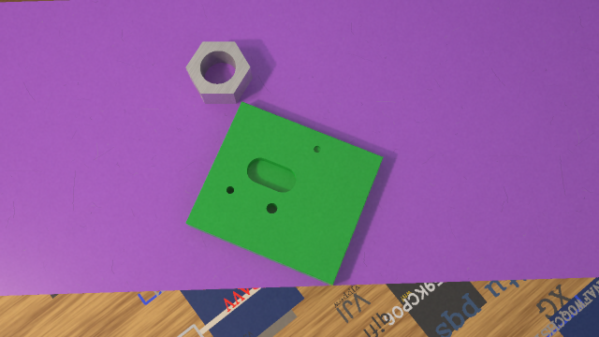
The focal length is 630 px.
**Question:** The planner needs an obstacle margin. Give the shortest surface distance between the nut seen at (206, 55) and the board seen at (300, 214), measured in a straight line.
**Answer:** 0.6 cm

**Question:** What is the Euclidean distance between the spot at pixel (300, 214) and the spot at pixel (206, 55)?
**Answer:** 12.8 cm

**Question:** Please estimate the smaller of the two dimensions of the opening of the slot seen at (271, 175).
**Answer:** 1.8 cm

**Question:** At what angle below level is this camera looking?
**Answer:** 76 deg

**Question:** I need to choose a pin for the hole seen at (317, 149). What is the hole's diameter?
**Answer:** 0.5 cm

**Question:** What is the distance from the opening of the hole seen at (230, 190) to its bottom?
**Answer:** 0.9 cm

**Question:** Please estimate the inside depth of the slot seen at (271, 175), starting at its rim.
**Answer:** 0.7 cm

